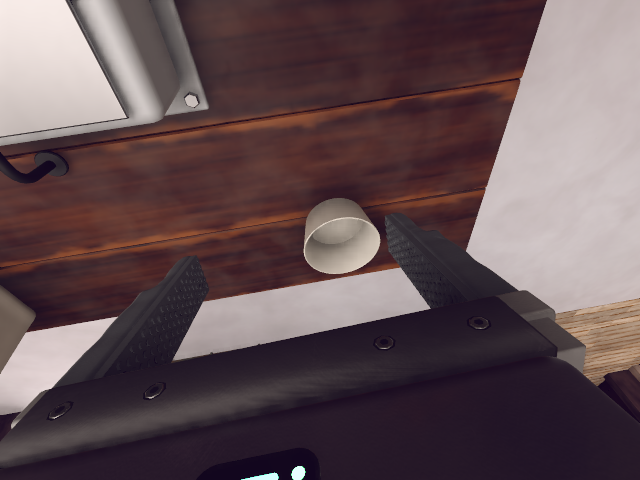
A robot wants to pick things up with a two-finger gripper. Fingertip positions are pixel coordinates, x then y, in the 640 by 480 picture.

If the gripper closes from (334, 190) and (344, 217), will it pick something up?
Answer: Yes

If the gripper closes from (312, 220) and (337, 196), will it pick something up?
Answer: No

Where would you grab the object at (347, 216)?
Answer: [[348, 222], [361, 188]]

